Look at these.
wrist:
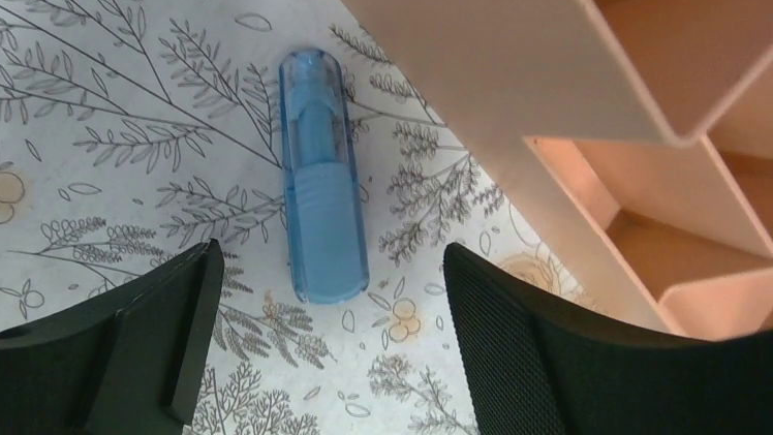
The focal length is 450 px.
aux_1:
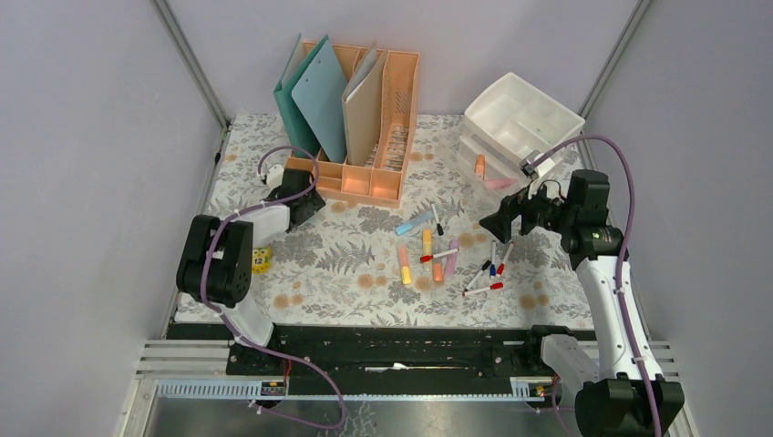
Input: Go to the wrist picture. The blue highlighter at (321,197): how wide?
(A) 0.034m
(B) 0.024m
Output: B
